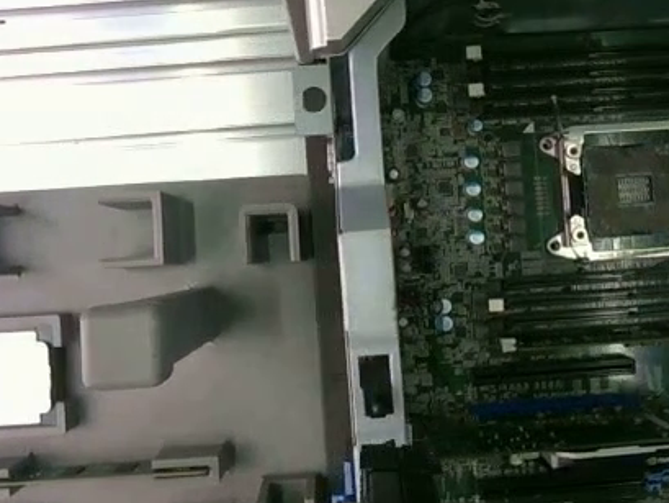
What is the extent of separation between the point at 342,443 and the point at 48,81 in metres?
0.27

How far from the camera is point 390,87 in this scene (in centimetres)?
35.8

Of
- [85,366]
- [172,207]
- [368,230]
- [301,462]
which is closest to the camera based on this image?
[368,230]

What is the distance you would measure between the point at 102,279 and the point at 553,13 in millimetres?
289

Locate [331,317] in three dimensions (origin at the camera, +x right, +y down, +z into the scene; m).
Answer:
(-0.002, 0.036, 0.362)

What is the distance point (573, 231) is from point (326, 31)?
0.669ft

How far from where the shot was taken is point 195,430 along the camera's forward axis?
37.1cm

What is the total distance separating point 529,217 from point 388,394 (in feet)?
0.61

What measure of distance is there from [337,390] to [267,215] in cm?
10.5

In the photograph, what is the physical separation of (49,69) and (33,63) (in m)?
0.01

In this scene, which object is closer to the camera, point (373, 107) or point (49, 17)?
point (373, 107)

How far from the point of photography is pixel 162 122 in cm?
37.7

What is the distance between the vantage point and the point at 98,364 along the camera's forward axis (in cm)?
23.3

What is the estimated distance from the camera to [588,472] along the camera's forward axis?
349mm

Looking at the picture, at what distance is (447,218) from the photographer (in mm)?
357

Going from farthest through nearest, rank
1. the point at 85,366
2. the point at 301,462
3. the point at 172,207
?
the point at 301,462
the point at 172,207
the point at 85,366

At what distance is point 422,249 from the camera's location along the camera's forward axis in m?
0.35

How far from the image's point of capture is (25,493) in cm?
37.3

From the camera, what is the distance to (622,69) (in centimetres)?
35.2

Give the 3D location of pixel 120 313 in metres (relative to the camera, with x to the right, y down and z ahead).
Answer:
(-0.076, 0.022, 0.233)

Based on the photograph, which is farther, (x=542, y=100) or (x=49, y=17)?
(x=49, y=17)

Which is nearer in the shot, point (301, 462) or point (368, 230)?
point (368, 230)

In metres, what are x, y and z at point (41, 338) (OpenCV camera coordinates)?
(-0.160, 0.047, 0.361)
